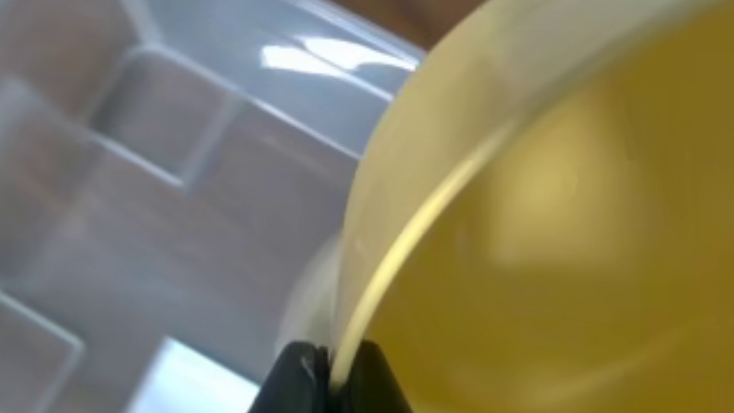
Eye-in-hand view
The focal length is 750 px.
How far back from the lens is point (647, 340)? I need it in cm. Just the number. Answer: 17.1
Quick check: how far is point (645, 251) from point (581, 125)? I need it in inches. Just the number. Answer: 1.3
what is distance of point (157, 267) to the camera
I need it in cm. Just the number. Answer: 42.5
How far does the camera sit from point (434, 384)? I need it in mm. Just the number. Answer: 152
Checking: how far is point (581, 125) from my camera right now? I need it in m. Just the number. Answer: 0.155
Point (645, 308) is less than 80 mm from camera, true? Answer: No.
